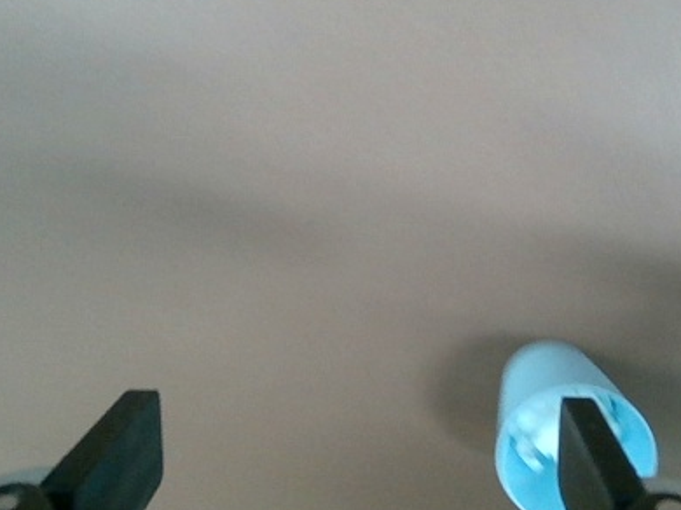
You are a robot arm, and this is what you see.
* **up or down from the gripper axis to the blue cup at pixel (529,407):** down
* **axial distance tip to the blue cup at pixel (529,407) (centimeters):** 16.4
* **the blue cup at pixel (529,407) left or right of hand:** right
